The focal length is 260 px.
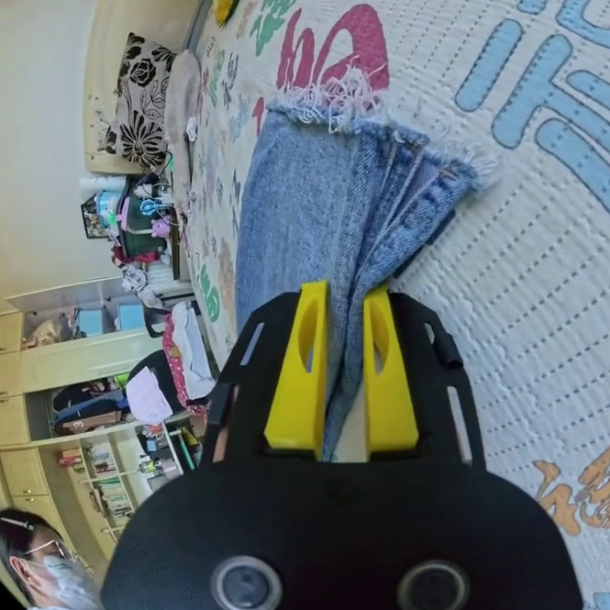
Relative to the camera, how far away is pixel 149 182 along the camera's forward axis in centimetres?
129.3

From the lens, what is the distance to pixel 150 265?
68.81 inches

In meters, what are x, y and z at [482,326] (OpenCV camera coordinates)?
(0.080, 0.011, 0.100)

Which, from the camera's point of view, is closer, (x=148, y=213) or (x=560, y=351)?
(x=560, y=351)

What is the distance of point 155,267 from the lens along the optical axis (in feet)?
5.750

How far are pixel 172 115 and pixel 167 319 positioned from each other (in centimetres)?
107.2

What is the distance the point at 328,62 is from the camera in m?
0.146

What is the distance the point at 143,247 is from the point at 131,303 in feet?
3.492

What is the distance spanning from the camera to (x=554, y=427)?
0.233 ft

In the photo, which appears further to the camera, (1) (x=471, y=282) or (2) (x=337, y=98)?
(2) (x=337, y=98)

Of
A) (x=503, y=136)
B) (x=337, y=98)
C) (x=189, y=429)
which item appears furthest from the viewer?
(x=189, y=429)

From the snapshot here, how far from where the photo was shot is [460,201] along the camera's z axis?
0.097 metres

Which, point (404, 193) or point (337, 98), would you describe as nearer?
point (404, 193)

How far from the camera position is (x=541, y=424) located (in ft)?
0.252

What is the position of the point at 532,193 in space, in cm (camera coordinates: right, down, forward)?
(8.7, -4.3, 6.8)

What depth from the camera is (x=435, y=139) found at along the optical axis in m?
0.099

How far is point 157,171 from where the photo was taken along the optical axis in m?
1.136

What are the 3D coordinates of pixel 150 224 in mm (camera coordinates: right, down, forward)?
(-961, -470, 1407)

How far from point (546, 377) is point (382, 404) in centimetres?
7.9

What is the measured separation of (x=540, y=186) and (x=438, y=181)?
0.154ft

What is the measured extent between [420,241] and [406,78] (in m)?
0.095

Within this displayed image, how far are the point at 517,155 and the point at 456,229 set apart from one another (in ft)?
0.146

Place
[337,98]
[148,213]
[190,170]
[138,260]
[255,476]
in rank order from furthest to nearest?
[138,260]
[148,213]
[190,170]
[337,98]
[255,476]
